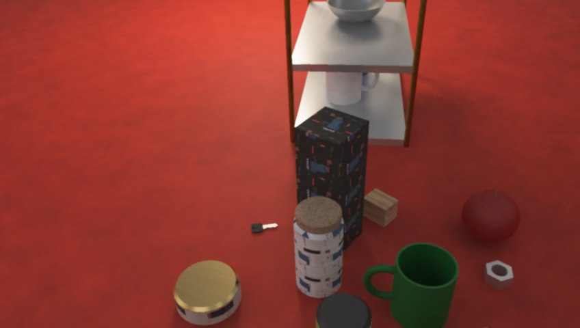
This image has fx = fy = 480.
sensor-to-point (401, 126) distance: 0.95 meters
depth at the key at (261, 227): 0.75 meters
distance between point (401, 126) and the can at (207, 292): 0.53 meters
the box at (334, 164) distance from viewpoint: 0.60 meters
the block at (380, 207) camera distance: 0.73 meters
